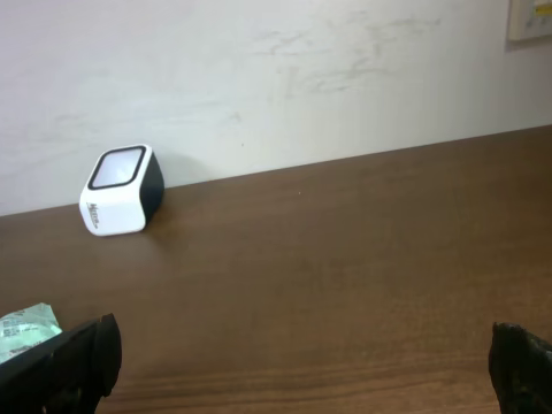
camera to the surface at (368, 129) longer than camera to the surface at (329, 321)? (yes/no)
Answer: yes
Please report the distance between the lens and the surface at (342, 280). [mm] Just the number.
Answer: 363
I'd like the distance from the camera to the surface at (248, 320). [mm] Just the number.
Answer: 343
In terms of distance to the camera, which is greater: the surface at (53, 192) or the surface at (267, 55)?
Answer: surface at (53, 192)
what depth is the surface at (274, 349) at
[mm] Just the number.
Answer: 308
